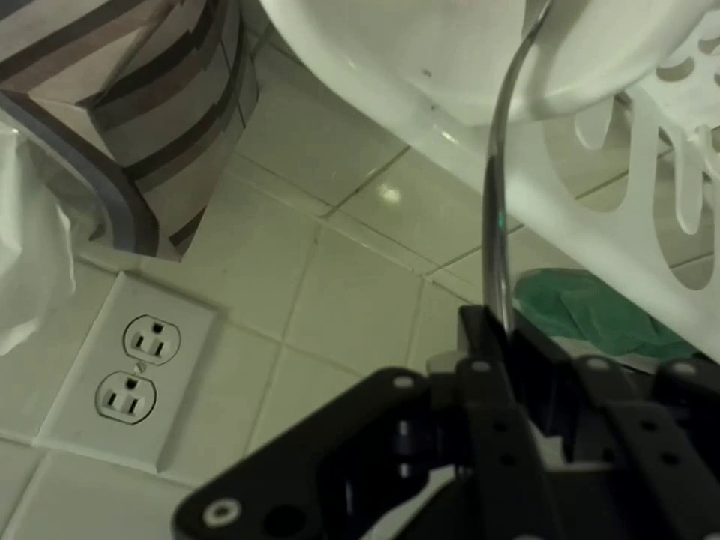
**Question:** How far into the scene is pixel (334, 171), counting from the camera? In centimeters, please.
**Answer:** 41.1cm.

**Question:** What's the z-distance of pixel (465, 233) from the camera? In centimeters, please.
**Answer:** 43.9cm.

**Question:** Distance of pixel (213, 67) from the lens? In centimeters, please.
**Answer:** 27.9cm.

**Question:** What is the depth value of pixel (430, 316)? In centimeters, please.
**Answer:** 50.5cm.

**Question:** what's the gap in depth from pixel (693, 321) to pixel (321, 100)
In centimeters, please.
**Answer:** 9.7cm.

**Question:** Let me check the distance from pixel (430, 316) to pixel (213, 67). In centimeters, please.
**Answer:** 30.1cm.

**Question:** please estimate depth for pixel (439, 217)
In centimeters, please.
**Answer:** 43.0cm.

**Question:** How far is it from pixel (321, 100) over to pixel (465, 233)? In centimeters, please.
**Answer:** 15.9cm.

